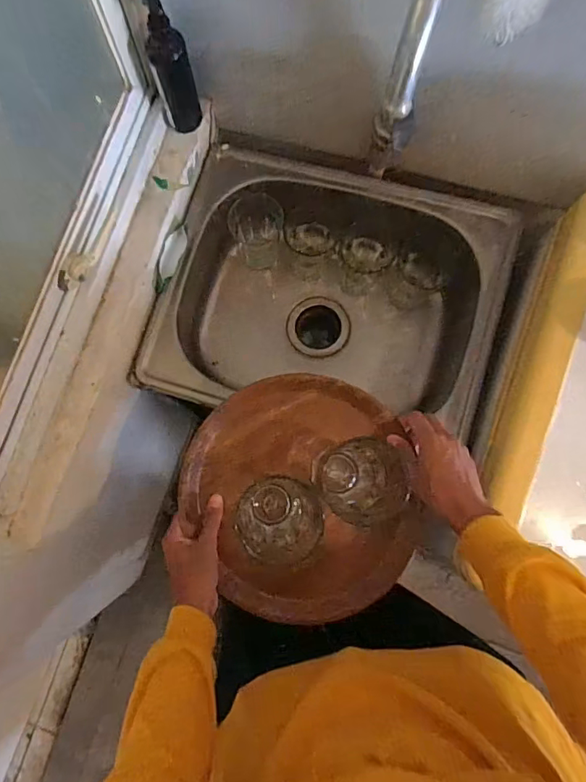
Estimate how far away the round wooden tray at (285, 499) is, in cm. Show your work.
Edge pixels: (299, 373), (299, 625)
Real size ≈ 30.7 cm
Apparent size = 625 − 373 = 252 px
Focal length ≈ 480 px
Distance = focal length × real size ÷ apparent size = 480 × 30.7 ÷ 252 = 58.5 cm
